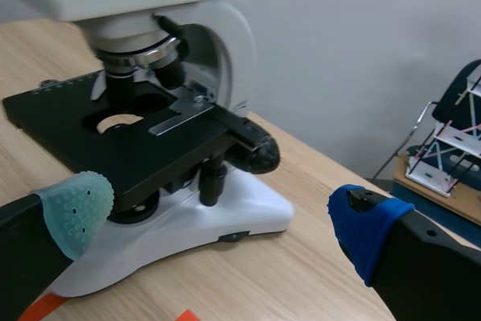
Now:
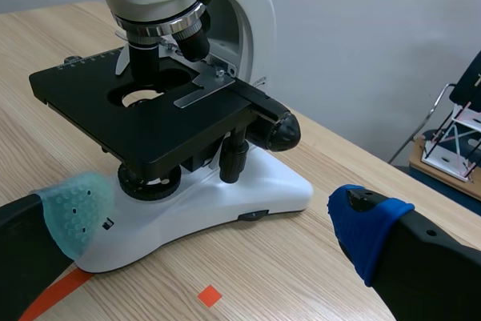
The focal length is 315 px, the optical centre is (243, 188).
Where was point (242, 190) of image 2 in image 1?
[222, 212]
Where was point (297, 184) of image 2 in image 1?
[278, 205]
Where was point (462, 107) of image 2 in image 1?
[443, 125]
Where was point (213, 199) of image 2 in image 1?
[192, 221]
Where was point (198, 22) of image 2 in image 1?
[173, 53]
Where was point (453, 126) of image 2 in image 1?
[435, 143]
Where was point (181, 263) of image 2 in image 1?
[159, 286]
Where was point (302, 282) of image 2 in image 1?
[281, 305]
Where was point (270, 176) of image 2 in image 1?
[250, 197]
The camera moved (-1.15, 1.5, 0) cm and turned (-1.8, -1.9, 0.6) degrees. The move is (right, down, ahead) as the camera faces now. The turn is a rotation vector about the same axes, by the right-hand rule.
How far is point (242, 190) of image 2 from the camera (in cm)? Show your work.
Same point in image 1: (222, 212)
Lens distortion: small
Without the rotation = (222, 212) rotated by (1.8, 1.9, -0.6) degrees = (233, 202)
Disparity in y = 202 − 190 = 12 px
Pixels from centre = 202 − 188 = 14 px
Depth = (focal length × move down − pixels from centre × move ahead) / disparity = (315 × 1.5 − 14 × 0) / 12 = (472.5 − 0) / 12 = 472.5 / 12 = 39.4 cm
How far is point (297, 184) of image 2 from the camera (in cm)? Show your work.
Same point in image 1: (278, 205)
Lens distortion: small
Without the rotation = (278, 205) rotated by (1.8, 1.9, -0.6) degrees = (289, 195)
Disparity in y = 195 − 184 = 11 px
Pixels from centre = 195 − 188 = 7 px
Depth = (focal length × move down − pixels from centre × move ahead) / disparity = (315 × 1.5 − 7 × 0) / 11 = (472.5 − 0) / 11 = 472.5 / 11 = 43.0 cm
